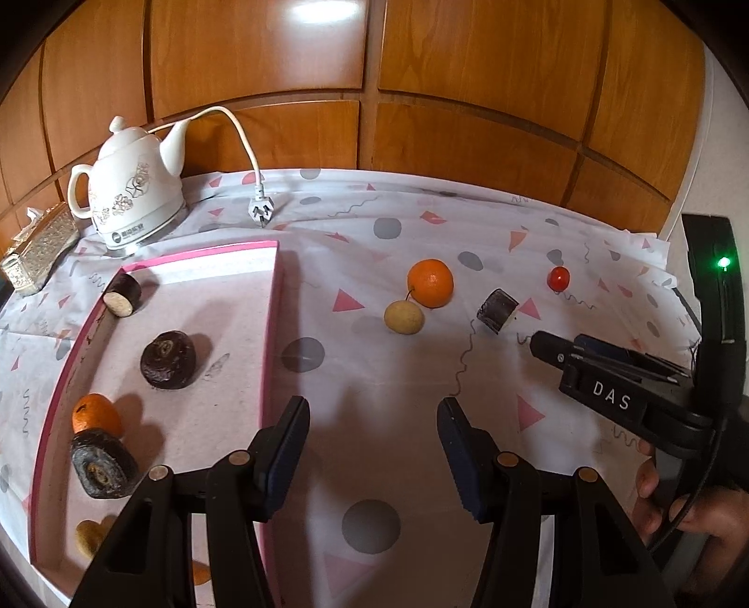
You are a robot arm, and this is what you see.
**What's the grasp width for the small round yellow-brown fruit @ x=404, y=317?**
1.2 inches

